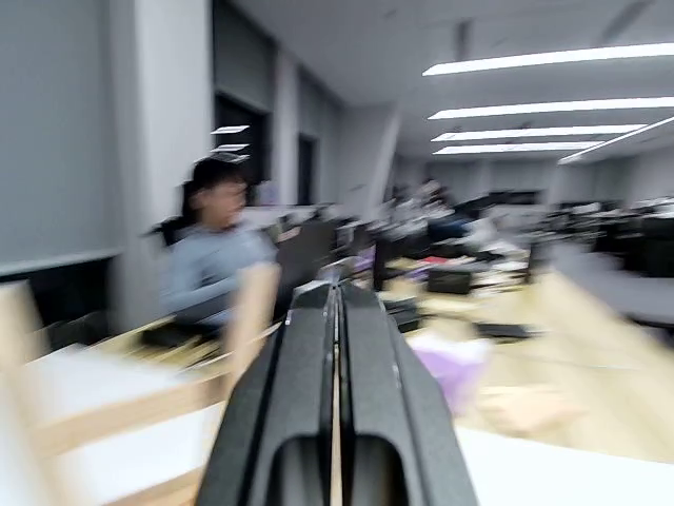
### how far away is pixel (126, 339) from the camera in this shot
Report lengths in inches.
27.2 inches

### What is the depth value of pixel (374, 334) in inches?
2.8 inches

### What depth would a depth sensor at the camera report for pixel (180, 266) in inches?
35.0 inches

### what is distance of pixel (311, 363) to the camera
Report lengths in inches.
2.5 inches

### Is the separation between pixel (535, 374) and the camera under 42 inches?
Yes

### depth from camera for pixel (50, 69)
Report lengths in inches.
48.3 inches

